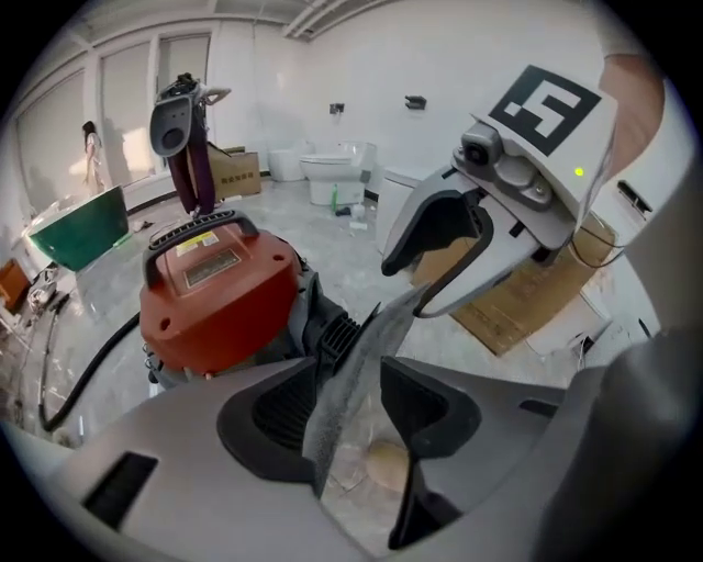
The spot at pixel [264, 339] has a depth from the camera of 14.4 centimetres.
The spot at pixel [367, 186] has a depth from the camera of 181.5 centimetres.
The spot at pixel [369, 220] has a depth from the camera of 135.9 centimetres.
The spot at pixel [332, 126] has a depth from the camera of 174.4 centimetres.
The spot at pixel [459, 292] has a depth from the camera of 9.8 centimetres.
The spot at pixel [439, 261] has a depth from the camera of 66.2 centimetres.
